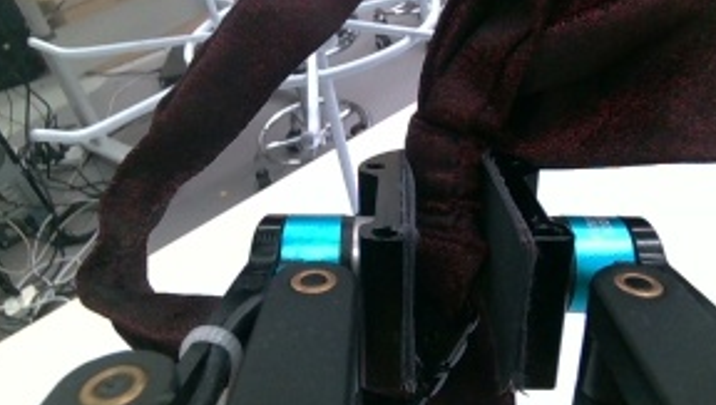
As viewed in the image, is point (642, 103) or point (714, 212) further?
point (714, 212)

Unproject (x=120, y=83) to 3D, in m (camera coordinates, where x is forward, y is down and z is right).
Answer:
(2.275, -0.499, -0.984)

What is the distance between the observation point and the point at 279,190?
495 millimetres

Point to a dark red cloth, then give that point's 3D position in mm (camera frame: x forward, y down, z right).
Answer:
(558, 33), at (86, -28, 33)

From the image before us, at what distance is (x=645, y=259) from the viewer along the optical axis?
0.245ft

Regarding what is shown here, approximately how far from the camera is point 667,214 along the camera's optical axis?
1.223 feet

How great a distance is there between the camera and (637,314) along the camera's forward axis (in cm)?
6.1

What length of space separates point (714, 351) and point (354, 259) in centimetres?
4.5

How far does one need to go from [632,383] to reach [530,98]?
0.052 m

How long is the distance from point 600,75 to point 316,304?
62mm

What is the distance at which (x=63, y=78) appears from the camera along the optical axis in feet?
5.223

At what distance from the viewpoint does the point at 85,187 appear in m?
1.673

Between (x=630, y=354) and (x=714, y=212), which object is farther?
(x=714, y=212)

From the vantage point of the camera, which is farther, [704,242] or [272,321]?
[704,242]

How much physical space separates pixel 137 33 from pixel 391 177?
1.802 m

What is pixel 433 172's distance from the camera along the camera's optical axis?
0.307 ft

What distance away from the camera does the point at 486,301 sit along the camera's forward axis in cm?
9.1

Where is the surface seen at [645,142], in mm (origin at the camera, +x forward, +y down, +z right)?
(89, -10, 49)
